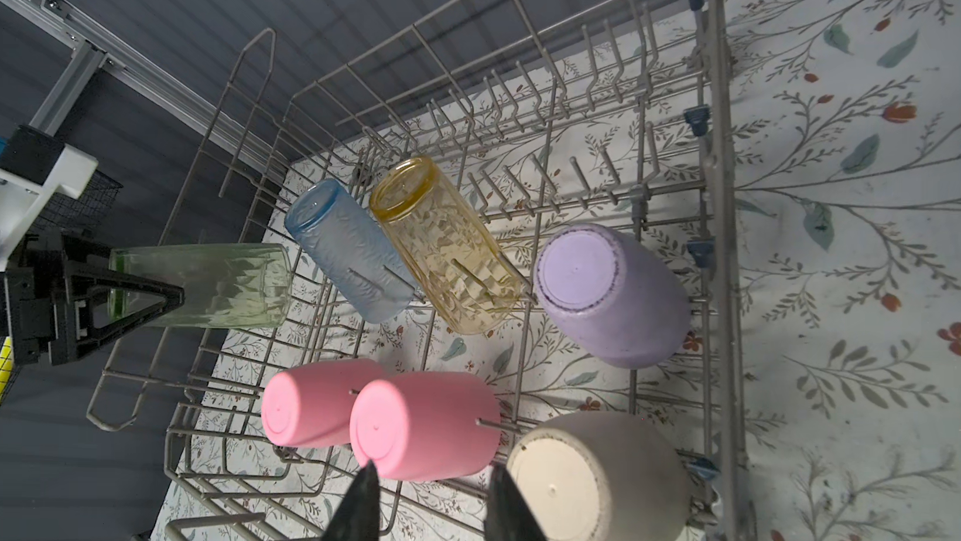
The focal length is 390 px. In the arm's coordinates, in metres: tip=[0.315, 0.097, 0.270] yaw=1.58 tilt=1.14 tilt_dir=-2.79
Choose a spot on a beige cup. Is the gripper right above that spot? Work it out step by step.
Beige cup: pixel (599, 473)
Spot straight below the gripper: (588, 509)
Error right in the picture ≈ 0.007 m
Error up in the picture ≈ 0.013 m
Picture right, in the arm's axes = (cos(yaw), sin(yaw)) = (cos(1.58), sin(1.58)) = (-0.009, 1.000)
Picture up, in the arm's axes = (-sin(yaw), cos(yaw)) = (-1.000, -0.009)
Move = error right · picture right + error up · picture up = 0.007 · (-0.009, 1.000) + 0.013 · (-1.000, -0.009) = (-0.013, 0.007) m
New position = tip + move = (0.315, 0.097) + (-0.013, 0.007) = (0.302, 0.104) m
Length of the move = √((-0.013)² + 0.007²) = 0.015 m
Lined up (within 0.02 m)? 0.015 < 0.02, so yes
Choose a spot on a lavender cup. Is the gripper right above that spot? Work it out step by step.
Lavender cup: pixel (611, 293)
Spot straight below the gripper: (588, 509)
Error right in the picture ≈ 0.030 m
Error up in the picture ≈ 0.090 m
Picture right, in the arm's axes = (cos(yaw), sin(yaw)) = (cos(1.58), sin(1.58)) = (-0.009, 1.000)
Picture up, in the arm's axes = (-sin(yaw), cos(yaw)) = (-1.000, -0.009)
Move = error right · picture right + error up · picture up = 0.030 · (-0.009, 1.000) + 0.090 · (-1.000, -0.009) = (-0.090, 0.029) m
New position = tip + move = (0.315, 0.097) + (-0.090, 0.029) = (0.225, 0.126) m
Length of the move = √((-0.090)² + 0.029²) = 0.095 m
Lined up (within 0.02 m)? 0.095 ≥ 0.02, so no
